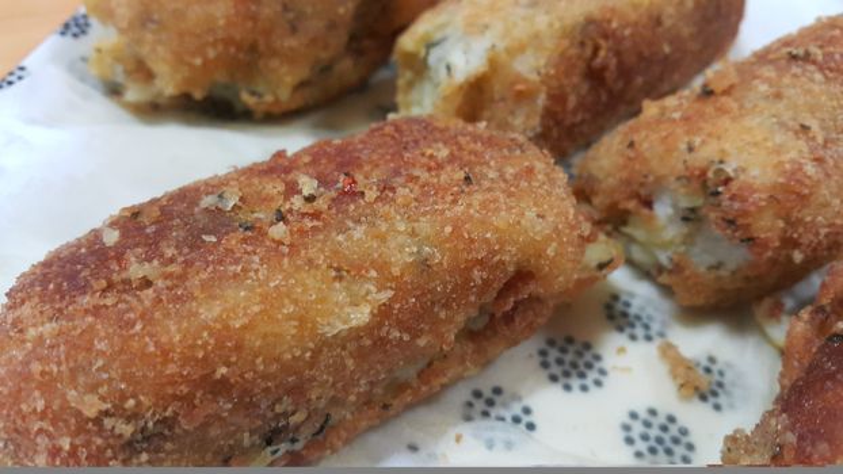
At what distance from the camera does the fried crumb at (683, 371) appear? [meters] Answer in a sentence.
The depth of the fried crumb at (683, 371) is 0.252 m.
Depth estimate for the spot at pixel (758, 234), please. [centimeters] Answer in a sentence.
Relative to the camera, the spot at pixel (758, 234) sits at a depth of 25.0 cm.
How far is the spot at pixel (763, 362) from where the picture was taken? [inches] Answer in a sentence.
Looking through the camera, the spot at pixel (763, 362) is about 10.1 in away.
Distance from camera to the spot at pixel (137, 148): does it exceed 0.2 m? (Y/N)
Y
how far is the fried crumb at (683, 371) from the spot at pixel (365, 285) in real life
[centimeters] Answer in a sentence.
The fried crumb at (683, 371) lies at a distance from the spot at pixel (365, 285) of about 6.5 cm.
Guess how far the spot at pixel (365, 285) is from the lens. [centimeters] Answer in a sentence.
The camera sees the spot at pixel (365, 285) at a depth of 22.3 cm.
